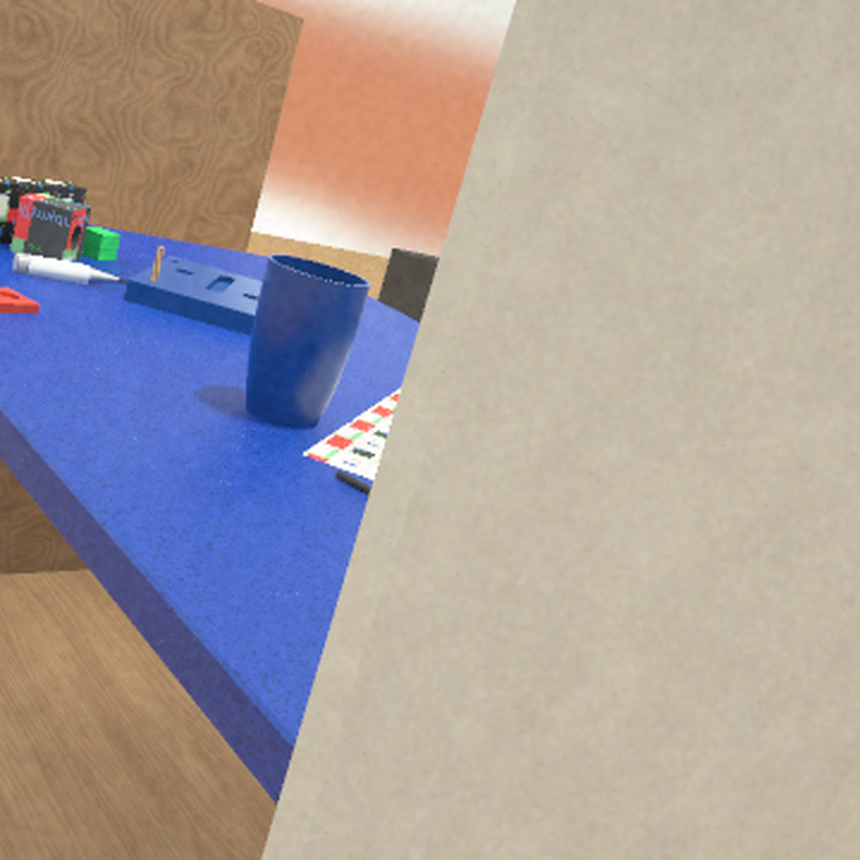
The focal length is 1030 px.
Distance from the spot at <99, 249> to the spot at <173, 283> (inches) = 6
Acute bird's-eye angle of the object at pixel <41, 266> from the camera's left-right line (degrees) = 32
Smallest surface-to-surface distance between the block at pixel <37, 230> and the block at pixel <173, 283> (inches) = 3
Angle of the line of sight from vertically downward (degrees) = 75
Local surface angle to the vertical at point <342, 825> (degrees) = 0
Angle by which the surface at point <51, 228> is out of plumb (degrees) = 0
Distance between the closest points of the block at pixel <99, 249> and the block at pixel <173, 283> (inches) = 2
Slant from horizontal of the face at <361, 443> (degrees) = 0
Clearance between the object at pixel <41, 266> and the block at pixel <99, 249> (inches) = 5
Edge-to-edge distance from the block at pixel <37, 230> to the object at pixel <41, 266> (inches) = 2
